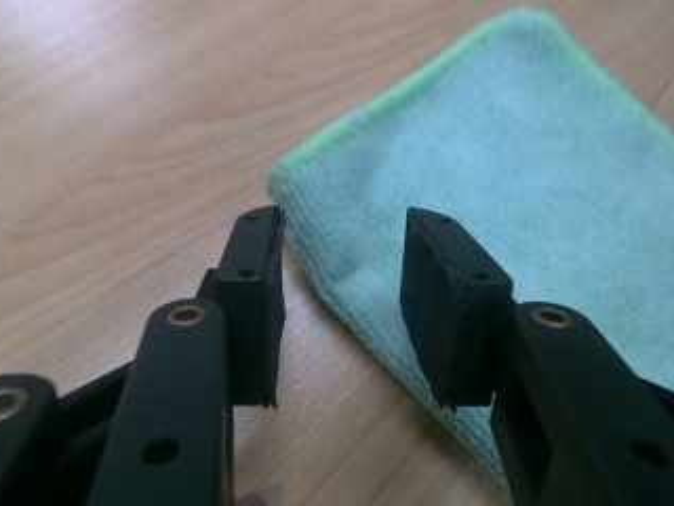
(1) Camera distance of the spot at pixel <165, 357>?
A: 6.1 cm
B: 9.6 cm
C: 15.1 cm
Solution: A
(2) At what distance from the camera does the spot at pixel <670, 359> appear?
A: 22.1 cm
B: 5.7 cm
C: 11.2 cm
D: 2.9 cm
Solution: C
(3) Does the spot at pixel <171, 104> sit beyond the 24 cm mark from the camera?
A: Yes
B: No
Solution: B
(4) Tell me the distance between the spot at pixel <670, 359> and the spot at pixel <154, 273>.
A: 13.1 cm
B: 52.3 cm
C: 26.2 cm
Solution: A
